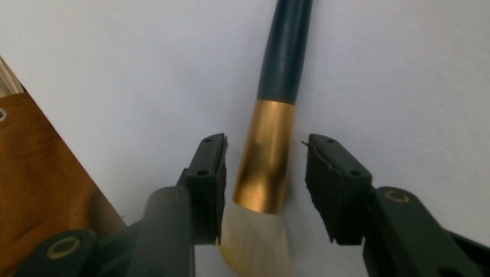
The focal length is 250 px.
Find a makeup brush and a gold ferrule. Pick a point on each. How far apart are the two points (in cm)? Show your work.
Makeup brush: at (254, 241), depth ≈ 9.4 cm
Gold ferrule: at (260, 179), depth ≈ 10.6 cm
Offset in the image plane ≈ 2.2 cm
Depth offset = 10.6 - 9.4 = 1.2 cm
Distance = sqrt(offset in the image plane^2 + depth offset^2) = sqrt(2.2^2 + 1.2^2) = 2.5 cm
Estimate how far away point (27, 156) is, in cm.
20.5
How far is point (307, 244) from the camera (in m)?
0.121
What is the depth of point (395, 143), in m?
0.108
